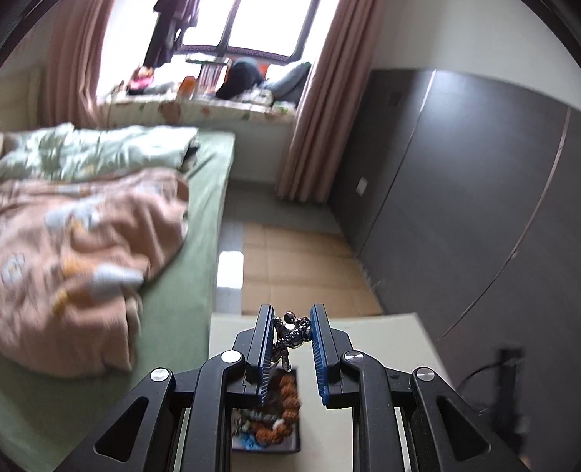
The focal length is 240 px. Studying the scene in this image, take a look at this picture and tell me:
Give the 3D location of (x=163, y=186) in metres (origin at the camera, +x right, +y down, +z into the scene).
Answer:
(-0.330, -0.132, 0.547)

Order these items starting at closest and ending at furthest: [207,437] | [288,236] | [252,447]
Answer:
[207,437] < [252,447] < [288,236]

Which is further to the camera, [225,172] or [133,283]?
[225,172]

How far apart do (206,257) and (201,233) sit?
0.082 metres

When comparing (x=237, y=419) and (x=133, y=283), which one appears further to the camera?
(x=133, y=283)

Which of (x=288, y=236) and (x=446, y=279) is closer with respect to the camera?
(x=446, y=279)

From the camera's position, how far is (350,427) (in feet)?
0.821

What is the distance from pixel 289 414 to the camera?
0.202m

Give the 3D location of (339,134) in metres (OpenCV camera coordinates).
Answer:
(0.347, -0.719, 1.544)

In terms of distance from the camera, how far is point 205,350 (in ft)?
1.017

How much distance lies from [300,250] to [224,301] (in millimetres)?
574

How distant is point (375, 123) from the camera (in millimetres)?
1324

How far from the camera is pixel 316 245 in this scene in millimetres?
1437

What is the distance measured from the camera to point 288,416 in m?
0.200

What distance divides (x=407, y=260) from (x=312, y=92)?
1.153 metres

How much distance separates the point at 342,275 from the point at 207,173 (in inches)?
33.63

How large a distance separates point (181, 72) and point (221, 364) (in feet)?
8.481

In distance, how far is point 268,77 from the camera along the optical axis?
202.5cm

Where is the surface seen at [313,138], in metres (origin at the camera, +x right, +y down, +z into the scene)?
(0.156, -0.671, 1.527)

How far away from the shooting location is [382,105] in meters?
1.245

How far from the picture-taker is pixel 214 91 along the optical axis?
5.969 feet

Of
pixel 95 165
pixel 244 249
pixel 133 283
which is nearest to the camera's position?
pixel 133 283

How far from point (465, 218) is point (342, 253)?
826mm
